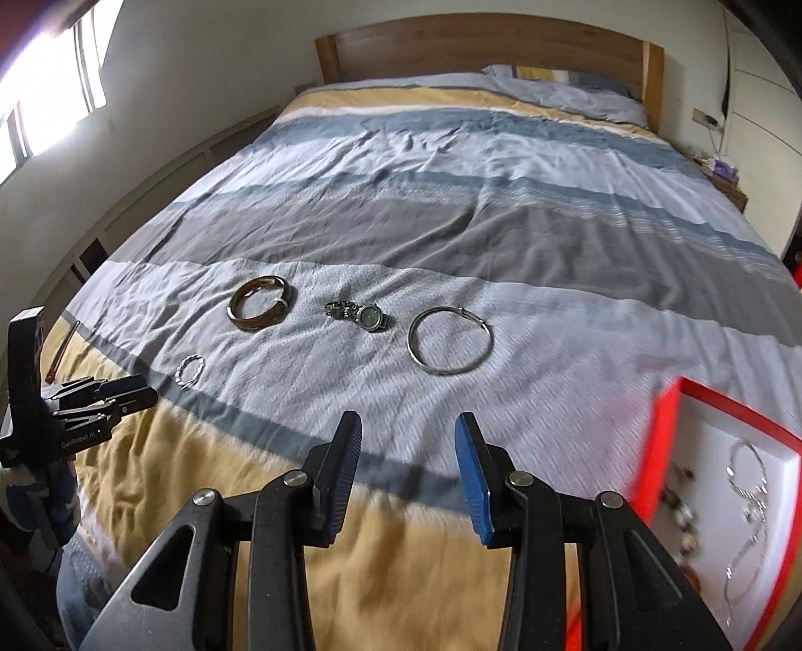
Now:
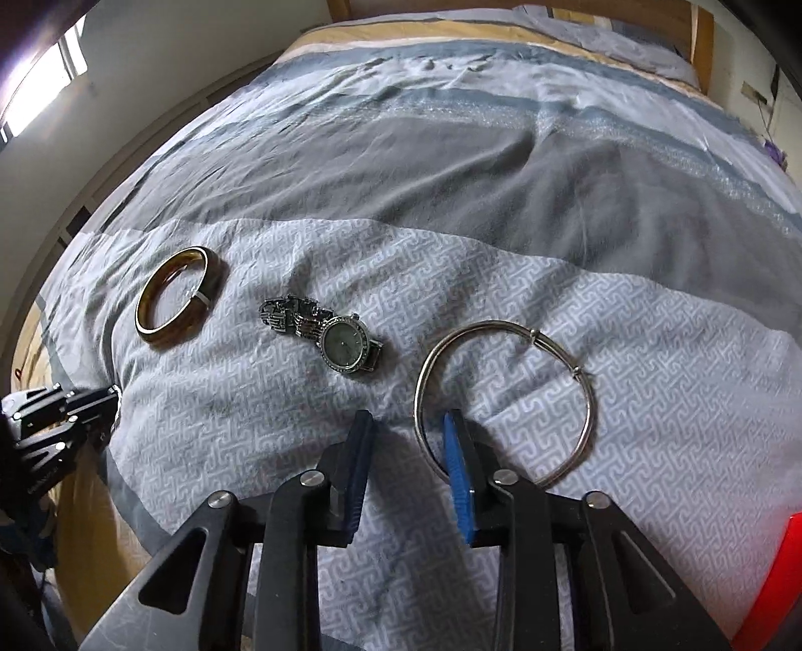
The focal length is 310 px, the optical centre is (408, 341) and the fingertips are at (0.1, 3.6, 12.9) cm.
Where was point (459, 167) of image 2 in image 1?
[427, 235]
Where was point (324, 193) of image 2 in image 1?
[352, 250]
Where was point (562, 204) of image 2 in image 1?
[480, 251]
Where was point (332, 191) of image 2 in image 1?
[356, 249]
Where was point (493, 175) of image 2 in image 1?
[445, 238]
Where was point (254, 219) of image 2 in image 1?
[309, 262]
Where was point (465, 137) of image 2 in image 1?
[431, 214]
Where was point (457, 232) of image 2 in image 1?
[423, 266]
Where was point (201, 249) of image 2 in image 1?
[276, 277]
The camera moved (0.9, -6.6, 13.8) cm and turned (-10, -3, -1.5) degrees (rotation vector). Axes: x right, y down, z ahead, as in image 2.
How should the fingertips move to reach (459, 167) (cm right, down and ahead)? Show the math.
Same point in image 1: (427, 235)
Lens distortion: too large to triangulate
Depth ≈ 16.7 cm
Right of the camera ≈ 3.2 cm
Down from the camera ≈ -10.7 cm
From the fingertips = (right, down, depth) - fingertips = (3.2, -10.7, 16.7) - (0.1, 3.6, 12.9) = (3.1, -14.3, 3.8) cm
If I closed now, would that point be between the fingertips? no
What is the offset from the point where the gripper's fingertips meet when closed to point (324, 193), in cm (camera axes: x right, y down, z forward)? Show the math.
Same point in image 1: (352, 250)
Lens distortion: too large to triangulate
Depth ≈ 17.3 cm
Right of the camera ≈ -5.3 cm
Down from the camera ≈ -9.2 cm
From the fingertips = (right, down, depth) - fingertips = (-5.3, -9.2, 17.3) - (0.1, 3.6, 12.9) = (-5.4, -12.8, 4.4) cm
If I closed now, would that point be between the fingertips? no
